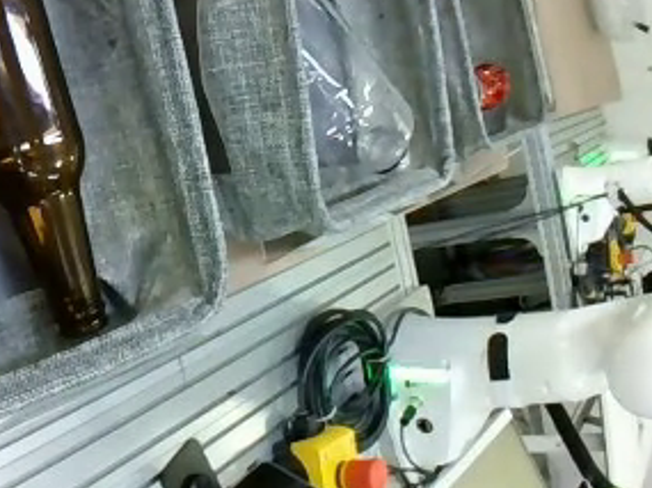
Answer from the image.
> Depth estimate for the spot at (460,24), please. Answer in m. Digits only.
0.798
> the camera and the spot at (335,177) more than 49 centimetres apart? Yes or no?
Yes
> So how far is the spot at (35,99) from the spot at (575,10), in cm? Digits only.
204.2
